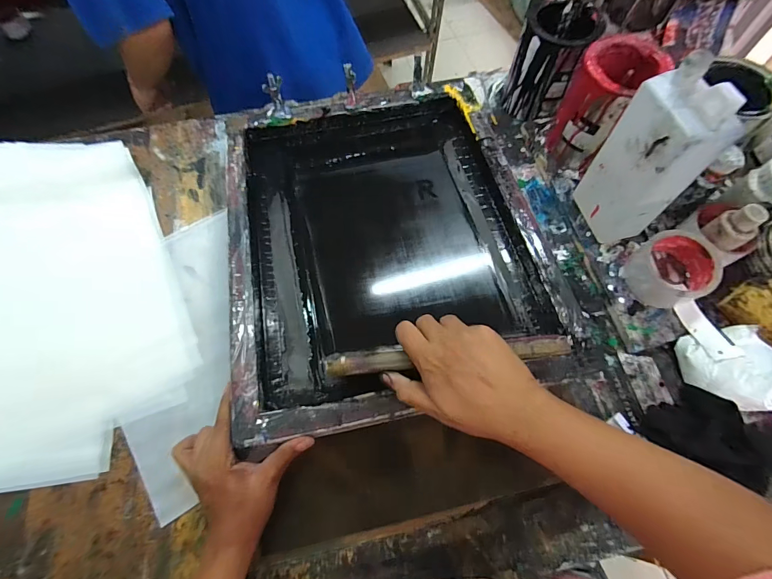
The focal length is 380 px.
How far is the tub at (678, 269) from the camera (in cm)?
49.5
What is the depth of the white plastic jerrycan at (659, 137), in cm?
46.1
